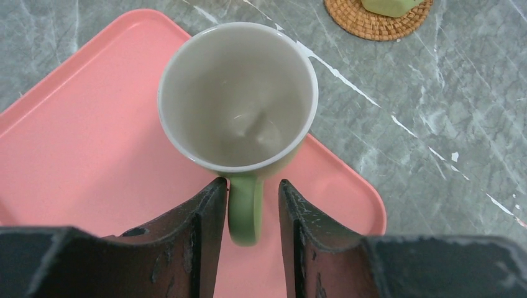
Would the part of the pink tray near [96, 173] be in the half of this photo touching the neighbouring image if the neighbour went on the right?
No.
If this photo were rotated 360 degrees, which side would the woven round tan coaster near [376, 27] be on, left or right?
Right.
